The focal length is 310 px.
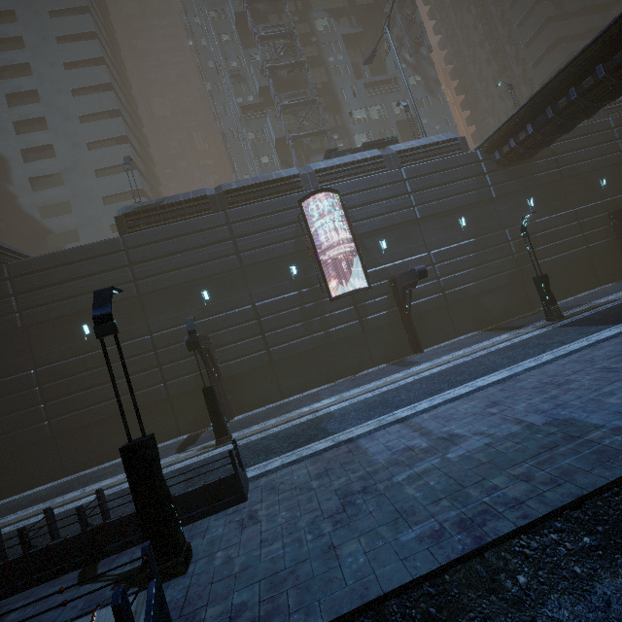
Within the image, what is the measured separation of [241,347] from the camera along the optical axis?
1822cm

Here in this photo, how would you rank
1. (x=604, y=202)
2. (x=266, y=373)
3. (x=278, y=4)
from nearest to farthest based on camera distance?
(x=266, y=373) < (x=604, y=202) < (x=278, y=4)

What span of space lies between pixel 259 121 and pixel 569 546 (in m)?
40.2

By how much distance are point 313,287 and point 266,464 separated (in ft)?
38.2

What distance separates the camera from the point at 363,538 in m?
5.07

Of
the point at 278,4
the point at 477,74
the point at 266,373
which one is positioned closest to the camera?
the point at 266,373

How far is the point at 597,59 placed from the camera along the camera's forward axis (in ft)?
48.2

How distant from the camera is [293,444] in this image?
34.1ft

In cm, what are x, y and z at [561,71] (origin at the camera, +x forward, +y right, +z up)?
(1590, 1279, 1225)

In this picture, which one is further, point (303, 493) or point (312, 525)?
point (303, 493)

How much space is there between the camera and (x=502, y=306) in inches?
835

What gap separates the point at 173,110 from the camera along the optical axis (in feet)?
219

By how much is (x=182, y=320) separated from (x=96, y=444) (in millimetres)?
7935

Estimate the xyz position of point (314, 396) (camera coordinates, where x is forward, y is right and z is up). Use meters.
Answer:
(16.75, 0.18, -4.58)

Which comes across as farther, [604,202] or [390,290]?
[604,202]

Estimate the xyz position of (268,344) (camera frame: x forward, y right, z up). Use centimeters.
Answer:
(1845, -251, -199)

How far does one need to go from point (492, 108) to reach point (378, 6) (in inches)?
952

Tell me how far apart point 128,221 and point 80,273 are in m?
4.04

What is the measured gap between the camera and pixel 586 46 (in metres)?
14.4

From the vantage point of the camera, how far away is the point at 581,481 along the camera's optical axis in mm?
4805

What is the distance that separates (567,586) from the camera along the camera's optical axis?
3965 mm

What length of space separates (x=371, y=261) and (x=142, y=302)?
1415 centimetres

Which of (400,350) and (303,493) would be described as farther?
(400,350)
